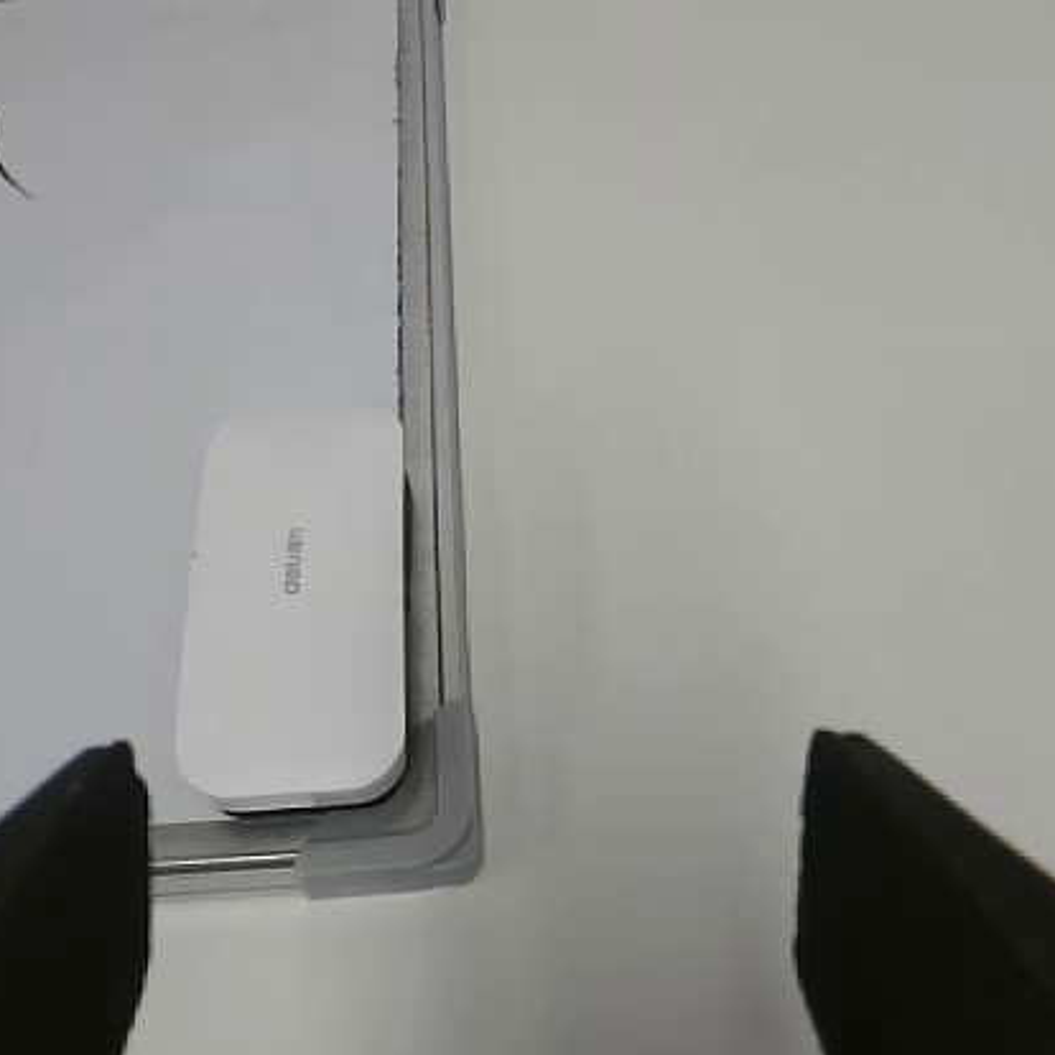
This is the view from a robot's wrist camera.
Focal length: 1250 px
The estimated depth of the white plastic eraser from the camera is three hundred forty-eight millimetres.
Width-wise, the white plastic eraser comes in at sixty-one millimetres.
